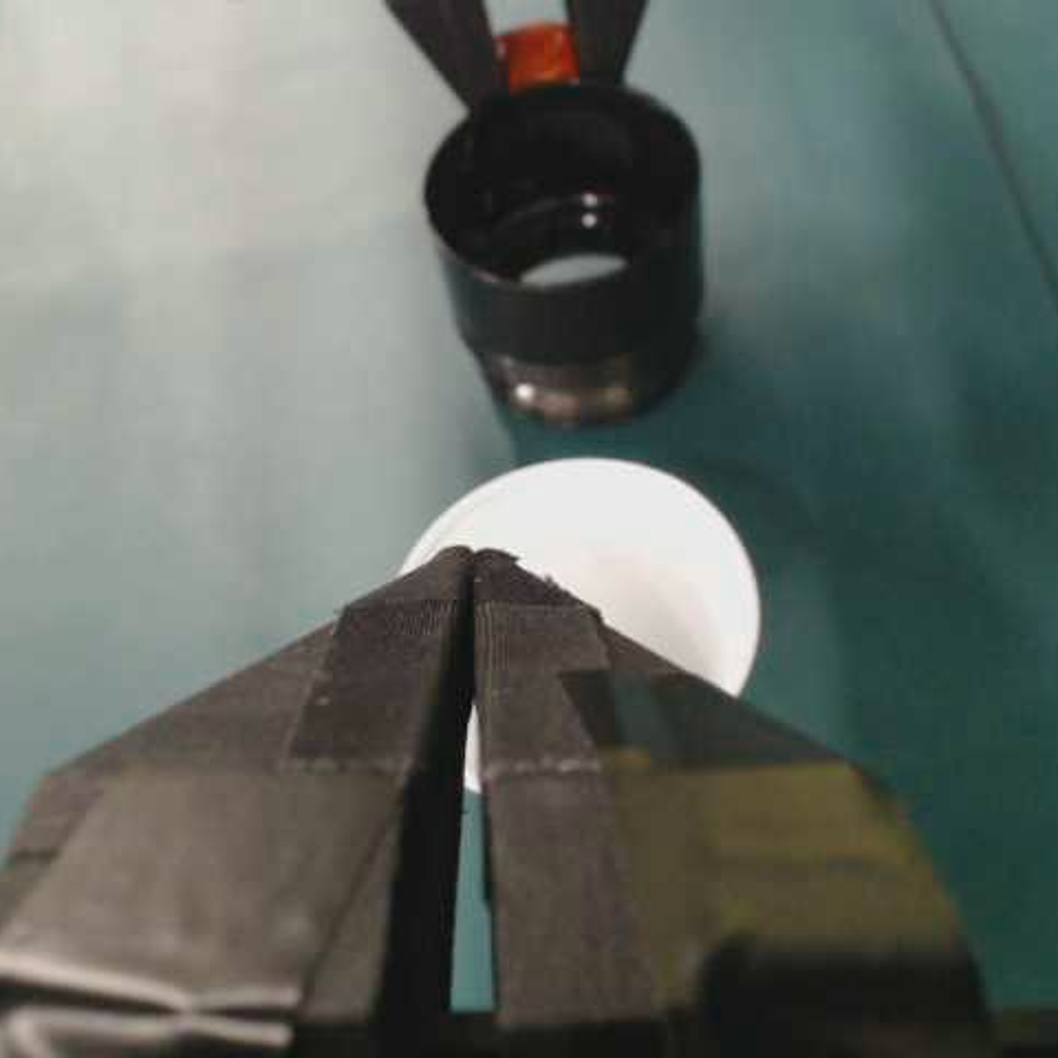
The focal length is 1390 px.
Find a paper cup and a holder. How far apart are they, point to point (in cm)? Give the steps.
Paper cup: pixel (653, 574), depth ≈ 34.9 cm
Holder: pixel (565, 252), depth ≈ 38.1 cm
Gap in the image plane ≈ 9.2 cm
Depth gap = 38.1 − 34.9 = 3.2 cm
Total distance = √(gap in the image plane² + depth gap²) = √(9.2² + 3.2²) = 9.7 cm
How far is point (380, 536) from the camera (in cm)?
38.2
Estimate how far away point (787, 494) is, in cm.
36.8
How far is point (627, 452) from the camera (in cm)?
38.3
